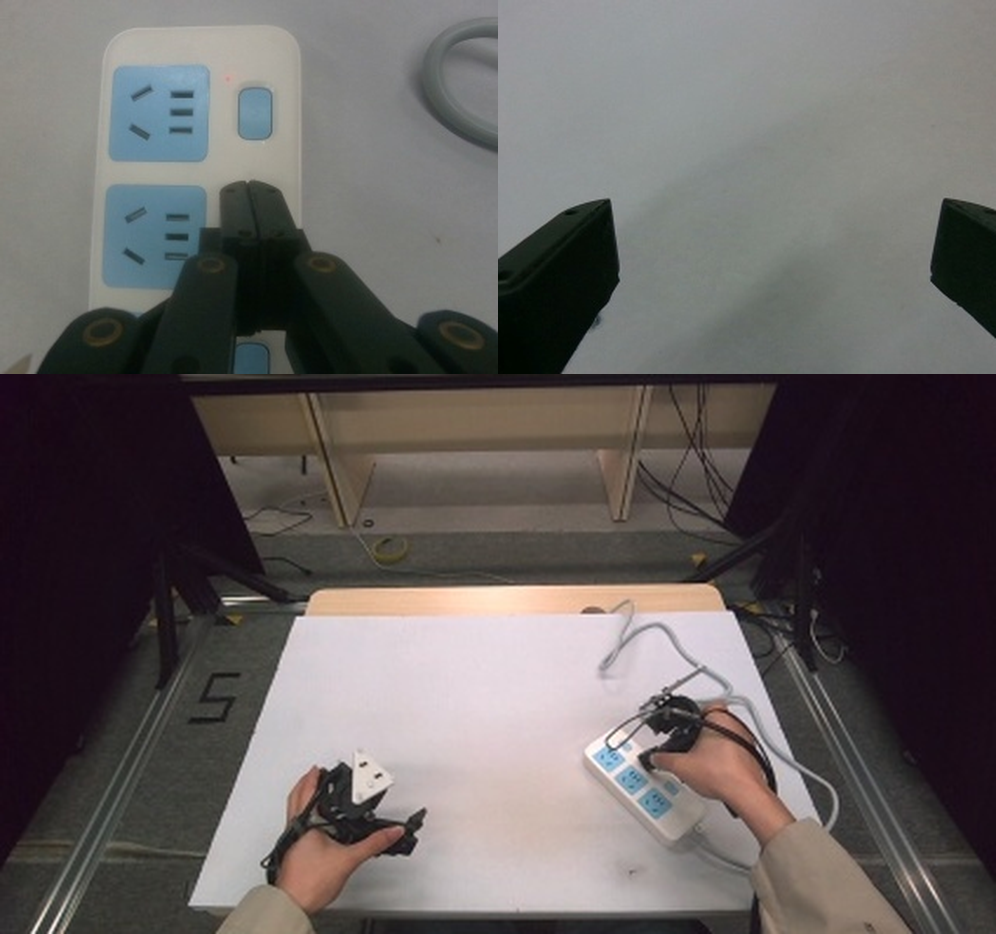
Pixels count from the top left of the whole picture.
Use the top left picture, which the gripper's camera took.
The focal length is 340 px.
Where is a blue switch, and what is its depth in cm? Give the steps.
Location: (254, 114)
Edges: (255, 87), (255, 139)
Span in pixels = 139 - 87 = 52 px
Real span ≈ 1.8 cm
Depth = focal length · real span / span in pixels = 340 · 1.8 / 52 = 11.8 cm
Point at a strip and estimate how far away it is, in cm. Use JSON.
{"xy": [199, 47], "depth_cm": 11.9}
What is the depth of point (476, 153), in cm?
13.6
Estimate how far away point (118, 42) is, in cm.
12.1
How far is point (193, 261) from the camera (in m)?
0.072
